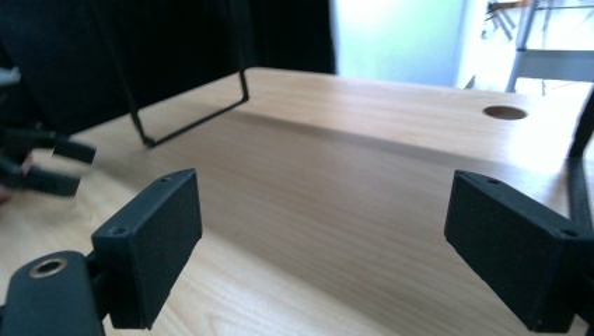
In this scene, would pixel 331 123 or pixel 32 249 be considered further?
pixel 331 123

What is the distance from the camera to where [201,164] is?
36.3 cm

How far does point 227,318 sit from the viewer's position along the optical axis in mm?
190

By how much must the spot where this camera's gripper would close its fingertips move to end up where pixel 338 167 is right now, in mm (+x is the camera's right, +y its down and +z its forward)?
(37, -7, 216)

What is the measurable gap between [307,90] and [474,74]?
89.10 inches

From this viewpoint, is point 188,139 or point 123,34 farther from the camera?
point 123,34

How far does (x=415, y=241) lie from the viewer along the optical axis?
0.229 m

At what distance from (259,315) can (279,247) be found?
0.190 feet

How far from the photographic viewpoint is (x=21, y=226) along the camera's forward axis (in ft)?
0.969

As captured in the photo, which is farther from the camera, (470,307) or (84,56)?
(84,56)

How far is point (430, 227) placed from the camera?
0.240 meters

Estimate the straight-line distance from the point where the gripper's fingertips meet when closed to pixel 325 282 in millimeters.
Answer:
119

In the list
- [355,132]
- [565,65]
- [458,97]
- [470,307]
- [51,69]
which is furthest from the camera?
[565,65]

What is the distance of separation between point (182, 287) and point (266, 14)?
62.96 inches

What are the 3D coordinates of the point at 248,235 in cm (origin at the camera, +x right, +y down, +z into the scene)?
(-3.9, 5.7, 25.2)

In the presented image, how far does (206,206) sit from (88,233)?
4.20 inches

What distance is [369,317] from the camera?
182mm

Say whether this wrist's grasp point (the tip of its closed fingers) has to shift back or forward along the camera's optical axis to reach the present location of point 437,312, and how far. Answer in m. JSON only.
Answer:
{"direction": "forward", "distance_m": 0.068}

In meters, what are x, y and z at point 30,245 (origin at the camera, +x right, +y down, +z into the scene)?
(-0.236, 0.070, 0.269)

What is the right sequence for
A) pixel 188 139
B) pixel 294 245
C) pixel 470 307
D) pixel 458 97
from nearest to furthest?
pixel 470 307 → pixel 294 245 → pixel 188 139 → pixel 458 97

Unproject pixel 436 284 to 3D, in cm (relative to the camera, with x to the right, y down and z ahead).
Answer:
(9.1, 7.6, 19.7)

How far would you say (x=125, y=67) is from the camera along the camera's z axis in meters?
1.200

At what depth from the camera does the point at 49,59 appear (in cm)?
101.2

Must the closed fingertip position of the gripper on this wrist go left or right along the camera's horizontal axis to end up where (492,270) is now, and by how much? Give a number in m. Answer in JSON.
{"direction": "right", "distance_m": 0.043}

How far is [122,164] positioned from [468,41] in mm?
1944

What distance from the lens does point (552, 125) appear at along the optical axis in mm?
362

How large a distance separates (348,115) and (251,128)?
141mm
